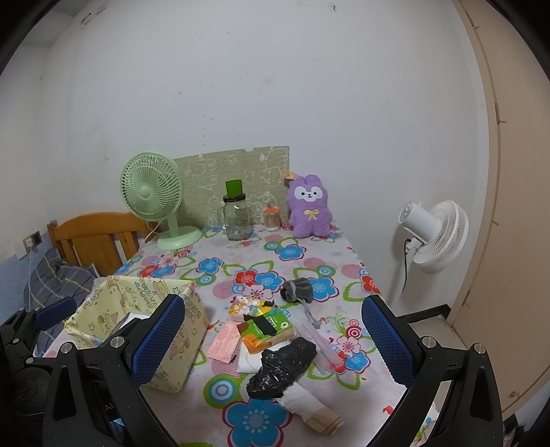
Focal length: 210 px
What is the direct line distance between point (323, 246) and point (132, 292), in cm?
Approximately 50 centimeters.

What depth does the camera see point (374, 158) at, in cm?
Close to 70 centimeters.

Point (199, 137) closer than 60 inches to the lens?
yes

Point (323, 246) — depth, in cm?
The camera is 60 centimeters from point (323, 246).

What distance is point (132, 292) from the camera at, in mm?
323 millimeters or so.

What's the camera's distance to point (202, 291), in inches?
That's 17 inches.

